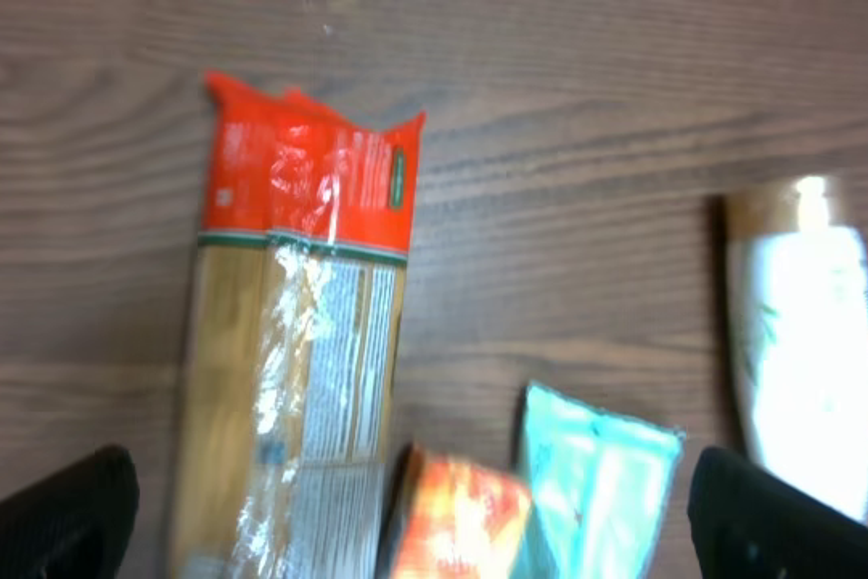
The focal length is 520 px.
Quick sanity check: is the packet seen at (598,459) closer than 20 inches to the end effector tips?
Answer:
Yes
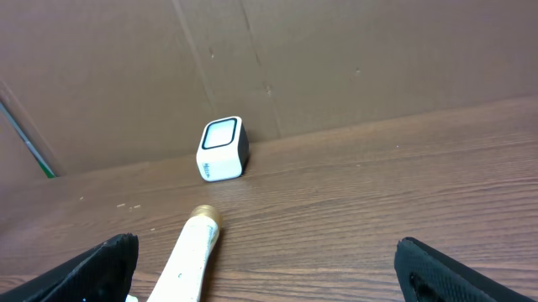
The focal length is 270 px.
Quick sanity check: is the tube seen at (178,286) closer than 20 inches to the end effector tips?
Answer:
Yes
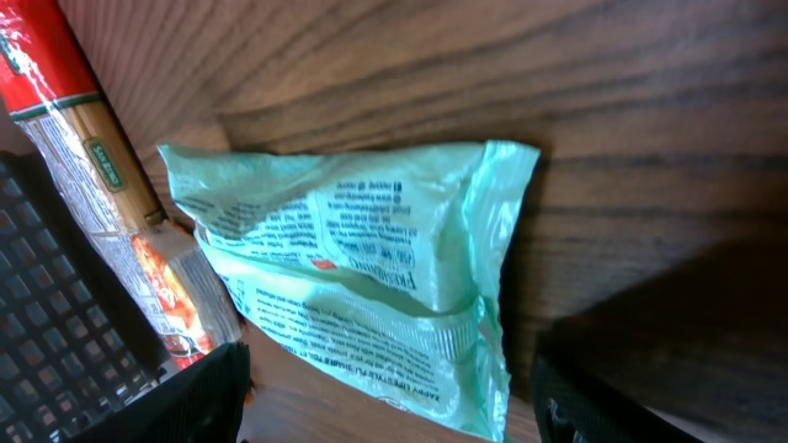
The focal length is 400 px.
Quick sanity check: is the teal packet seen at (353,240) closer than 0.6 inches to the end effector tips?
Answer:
No
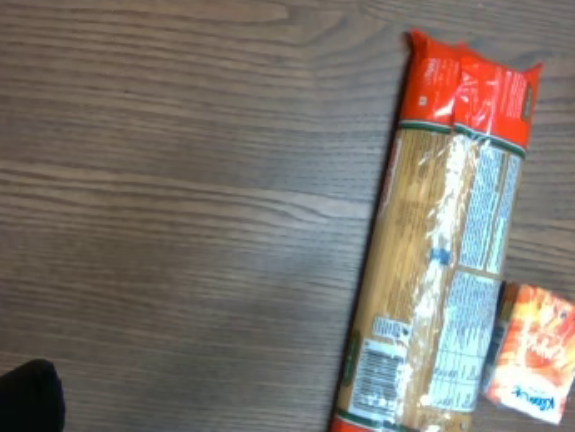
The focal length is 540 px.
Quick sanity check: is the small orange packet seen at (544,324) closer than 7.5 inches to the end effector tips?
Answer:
No
